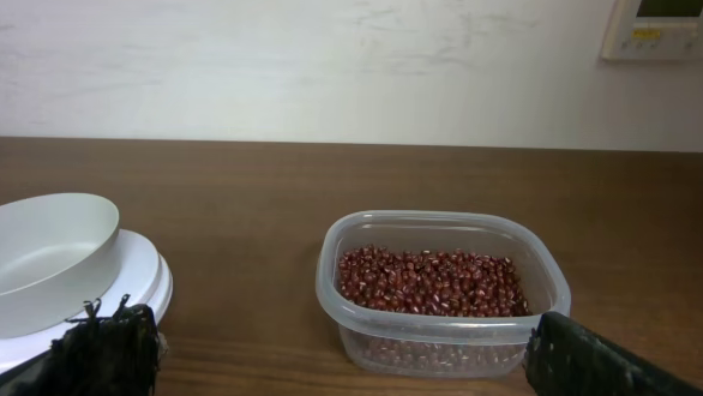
(1) How far ahead along the tool axis is the bowl near (34, 263) from the TCP? [metres]
Solution: 0.18m.
(2) How should I move, left or right, to get my gripper in line with the bowl near (34, 263)?
Solution: Left.
